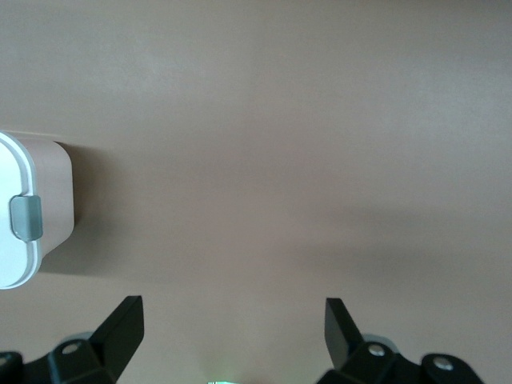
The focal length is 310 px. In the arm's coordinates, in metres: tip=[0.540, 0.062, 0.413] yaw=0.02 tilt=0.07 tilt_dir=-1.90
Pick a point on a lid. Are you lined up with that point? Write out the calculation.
Lid: pixel (20, 202)
Where the gripper would land: (255, 184)
Gap right in the picture ≈ -0.319 m
Gap up in the picture ≈ 0.002 m
Picture right, in the arm's axes = (cos(yaw), sin(yaw)) = (cos(0.02), sin(0.02)) = (1.000, 0.020)
Picture up, in the arm's axes = (-sin(yaw), cos(yaw)) = (-0.020, 1.000)
Move = gap right * picture right + gap up * picture up = -0.319 * (1.000, 0.020) + 0.002 * (-0.020, 1.000) = (-0.319, -0.004) m
Goal = tip + move = (0.540, 0.062) + (-0.319, -0.004) = (0.221, 0.058) m
Distance to move = sqrt((-0.319)^2 + (-0.004)^2) = 0.319 m
Lined up (within 0.02 m)? 0.319 >= 0.02, so no
